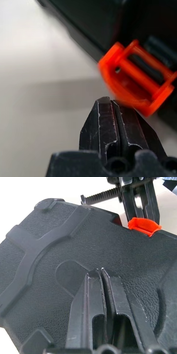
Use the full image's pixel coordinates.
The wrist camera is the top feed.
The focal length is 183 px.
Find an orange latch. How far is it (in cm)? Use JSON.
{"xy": [139, 78], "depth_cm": 7.7}
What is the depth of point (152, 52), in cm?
7.7
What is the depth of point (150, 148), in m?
0.06
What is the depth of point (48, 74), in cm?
11.7
